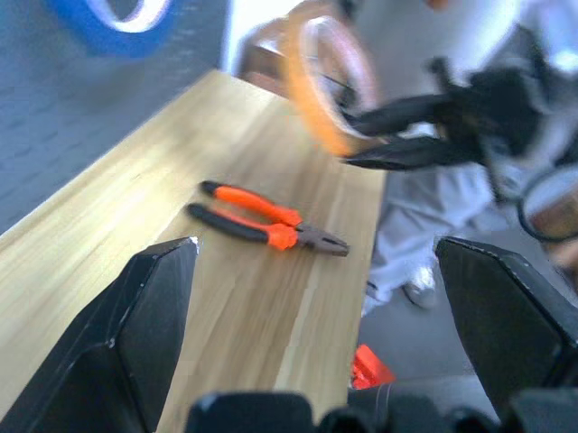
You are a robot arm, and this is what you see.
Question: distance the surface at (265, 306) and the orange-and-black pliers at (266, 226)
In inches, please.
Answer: Around 2.9 in.

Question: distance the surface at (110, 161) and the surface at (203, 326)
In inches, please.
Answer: Around 7.3 in.

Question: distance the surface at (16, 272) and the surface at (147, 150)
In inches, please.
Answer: Around 6.4 in.

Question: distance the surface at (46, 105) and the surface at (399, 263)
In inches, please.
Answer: Around 34.0 in.

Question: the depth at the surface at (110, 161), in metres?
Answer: Around 0.335 m.

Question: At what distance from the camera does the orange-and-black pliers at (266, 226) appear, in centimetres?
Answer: Around 32.7 cm.

